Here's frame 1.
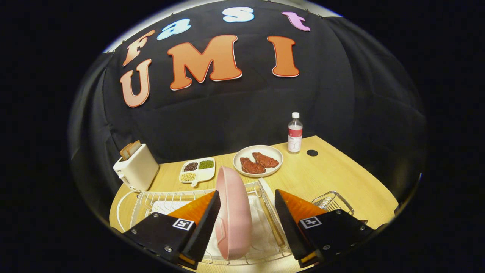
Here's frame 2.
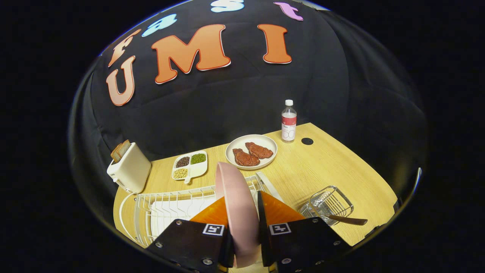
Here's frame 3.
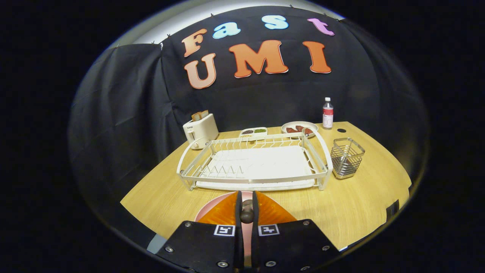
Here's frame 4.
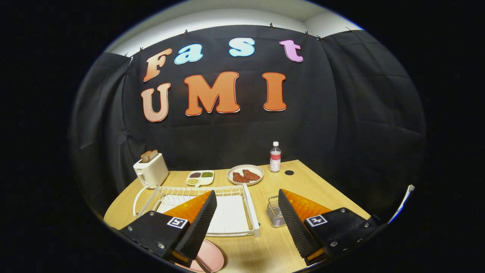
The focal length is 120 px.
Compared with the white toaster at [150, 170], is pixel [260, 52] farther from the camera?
Yes

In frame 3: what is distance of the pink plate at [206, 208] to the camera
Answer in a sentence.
The distance between the lens and the pink plate at [206, 208] is 0.236 meters.

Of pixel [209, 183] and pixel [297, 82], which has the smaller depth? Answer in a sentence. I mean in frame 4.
Between pixel [209, 183] and pixel [297, 82], the one more in the foreground is pixel [209, 183].

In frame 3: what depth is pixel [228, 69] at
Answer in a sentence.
From where the picture was taken, pixel [228, 69] is about 0.694 meters away.

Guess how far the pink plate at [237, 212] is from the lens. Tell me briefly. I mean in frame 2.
The depth of the pink plate at [237, 212] is 0.085 meters.

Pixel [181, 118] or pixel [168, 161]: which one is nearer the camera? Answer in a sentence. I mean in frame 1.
Checking pixel [181, 118] against pixel [168, 161], the one with less depth is pixel [181, 118].

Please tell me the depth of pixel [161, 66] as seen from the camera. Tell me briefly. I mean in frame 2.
Pixel [161, 66] appears at a camera distance of 0.349 meters.

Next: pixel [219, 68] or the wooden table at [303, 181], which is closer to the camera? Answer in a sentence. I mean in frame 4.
The nearer to the camera, of pixel [219, 68] and the wooden table at [303, 181], is the wooden table at [303, 181].

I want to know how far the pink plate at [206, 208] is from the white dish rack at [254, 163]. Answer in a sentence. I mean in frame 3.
The distance separating the pink plate at [206, 208] and the white dish rack at [254, 163] is roughly 0.236 meters.

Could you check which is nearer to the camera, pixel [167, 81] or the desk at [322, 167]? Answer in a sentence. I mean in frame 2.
In the depth comparison of pixel [167, 81] and the desk at [322, 167], the closer one is the desk at [322, 167].

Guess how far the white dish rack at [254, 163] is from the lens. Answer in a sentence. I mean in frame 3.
The camera sees the white dish rack at [254, 163] at a depth of 0.421 meters.

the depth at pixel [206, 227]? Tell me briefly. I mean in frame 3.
Pixel [206, 227] sits 0.063 meters from the camera.

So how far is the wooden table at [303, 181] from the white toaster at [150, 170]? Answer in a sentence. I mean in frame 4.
The segment joining the wooden table at [303, 181] and the white toaster at [150, 170] has a length of 0.747 meters.

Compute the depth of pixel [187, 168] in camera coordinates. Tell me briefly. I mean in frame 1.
The camera sees pixel [187, 168] at a depth of 0.469 meters.

